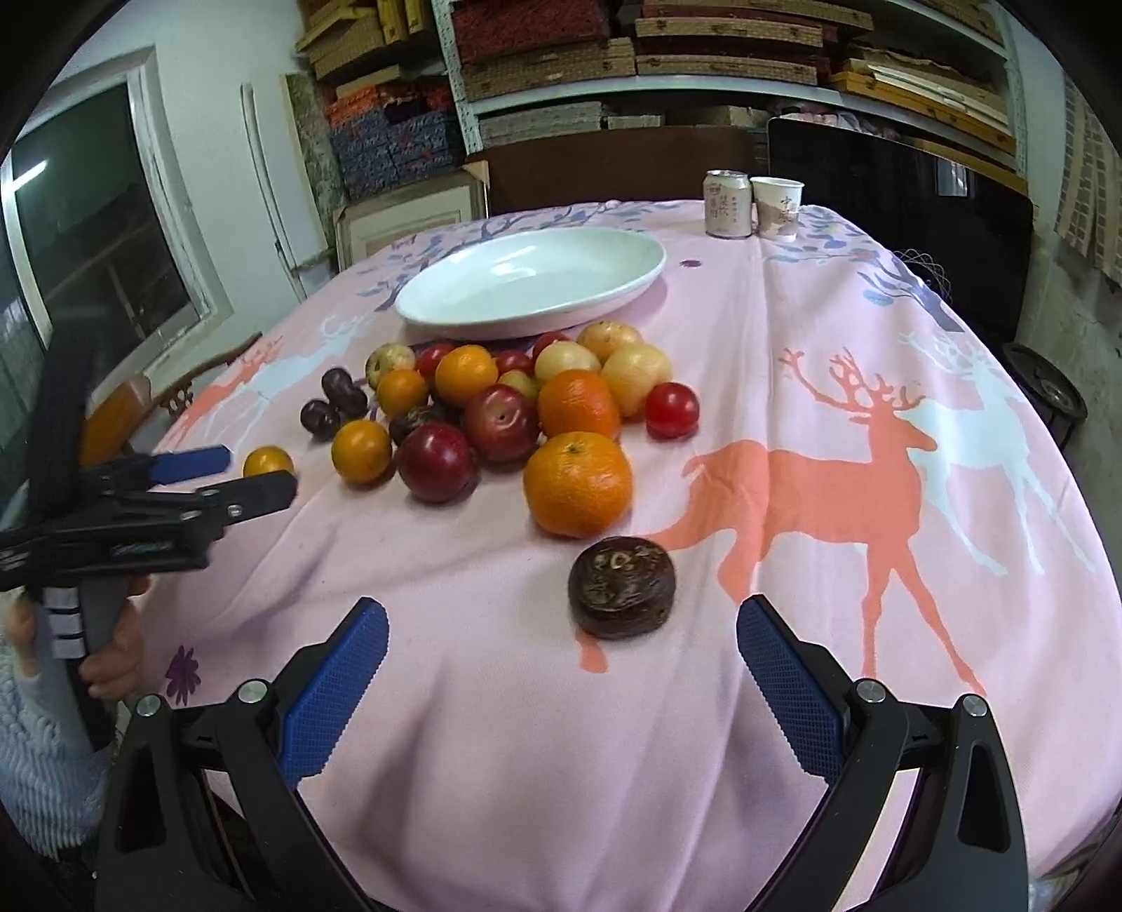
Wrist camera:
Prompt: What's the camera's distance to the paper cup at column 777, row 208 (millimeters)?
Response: Approximately 422mm

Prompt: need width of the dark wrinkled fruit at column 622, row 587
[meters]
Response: Approximately 0.040m

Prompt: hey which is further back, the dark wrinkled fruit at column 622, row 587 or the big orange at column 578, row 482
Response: The big orange

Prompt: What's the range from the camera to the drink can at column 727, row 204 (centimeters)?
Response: Approximately 43.9cm

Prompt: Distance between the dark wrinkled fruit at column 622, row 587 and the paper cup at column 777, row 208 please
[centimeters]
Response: Approximately 53.5cm

